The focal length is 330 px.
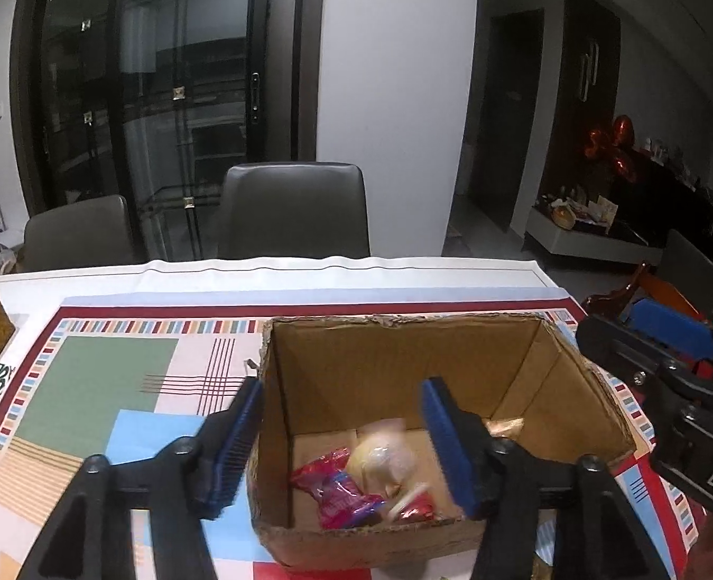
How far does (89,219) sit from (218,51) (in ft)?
2.922

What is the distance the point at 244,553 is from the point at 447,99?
1.403 m

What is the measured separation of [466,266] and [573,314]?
236 millimetres

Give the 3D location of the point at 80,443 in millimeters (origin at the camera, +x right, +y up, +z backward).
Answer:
(-309, -170, -234)

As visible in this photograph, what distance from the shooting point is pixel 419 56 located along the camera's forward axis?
3.228ft

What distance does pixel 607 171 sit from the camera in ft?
6.460

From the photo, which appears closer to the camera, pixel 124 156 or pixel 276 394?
pixel 276 394

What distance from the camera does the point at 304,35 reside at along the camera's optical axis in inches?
35.41

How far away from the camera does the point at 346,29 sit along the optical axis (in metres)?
0.902

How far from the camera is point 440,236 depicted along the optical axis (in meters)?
1.457

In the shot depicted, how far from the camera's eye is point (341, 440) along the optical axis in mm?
290

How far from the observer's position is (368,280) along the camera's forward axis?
1.795 ft

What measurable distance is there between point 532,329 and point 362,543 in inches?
8.64

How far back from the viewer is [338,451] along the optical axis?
252 mm

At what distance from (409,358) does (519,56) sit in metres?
3.143

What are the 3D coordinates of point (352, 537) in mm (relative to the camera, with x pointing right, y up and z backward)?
(-1, -104, -108)

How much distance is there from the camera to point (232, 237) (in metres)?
0.783

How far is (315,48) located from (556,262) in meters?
2.150

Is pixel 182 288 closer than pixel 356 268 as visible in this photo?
Yes

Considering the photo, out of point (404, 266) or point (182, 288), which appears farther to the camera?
point (404, 266)

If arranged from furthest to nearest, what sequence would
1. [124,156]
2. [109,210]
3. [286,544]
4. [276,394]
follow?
1. [124,156]
2. [109,210]
3. [276,394]
4. [286,544]

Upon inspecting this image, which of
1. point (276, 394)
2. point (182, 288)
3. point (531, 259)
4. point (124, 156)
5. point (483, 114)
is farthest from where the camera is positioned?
point (483, 114)

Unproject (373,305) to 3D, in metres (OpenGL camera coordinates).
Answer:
(0.026, -0.023, -0.491)
